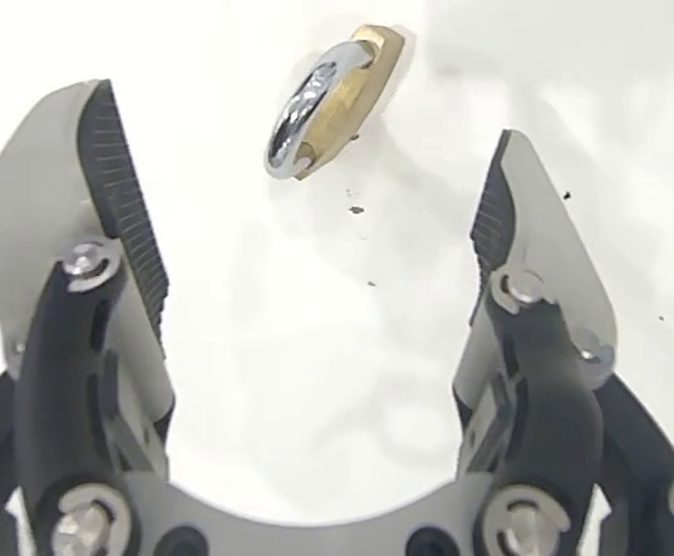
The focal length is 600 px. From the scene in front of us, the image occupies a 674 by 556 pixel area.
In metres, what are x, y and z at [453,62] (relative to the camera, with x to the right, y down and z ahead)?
(0.035, -0.063, 0.171)

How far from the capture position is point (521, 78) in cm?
16.8

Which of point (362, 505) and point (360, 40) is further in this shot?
point (362, 505)

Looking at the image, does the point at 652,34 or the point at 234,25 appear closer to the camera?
the point at 652,34

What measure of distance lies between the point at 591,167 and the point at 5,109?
0.685ft

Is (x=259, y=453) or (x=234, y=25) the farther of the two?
(x=259, y=453)

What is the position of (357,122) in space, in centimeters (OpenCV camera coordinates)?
(0.6, -4.3, 16.3)

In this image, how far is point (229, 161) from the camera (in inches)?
7.92

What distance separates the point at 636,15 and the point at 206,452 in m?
0.21

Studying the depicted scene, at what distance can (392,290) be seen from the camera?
20.5cm

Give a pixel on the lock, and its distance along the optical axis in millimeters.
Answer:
(360, 79), 150 millimeters

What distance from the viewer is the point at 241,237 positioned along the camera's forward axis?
0.21 m

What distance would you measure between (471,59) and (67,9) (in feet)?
0.46

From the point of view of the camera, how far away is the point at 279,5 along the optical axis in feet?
0.58

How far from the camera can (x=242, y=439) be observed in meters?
0.24

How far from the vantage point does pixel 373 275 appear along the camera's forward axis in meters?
0.20

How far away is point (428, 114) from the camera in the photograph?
0.18 meters

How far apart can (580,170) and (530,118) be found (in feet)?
0.07
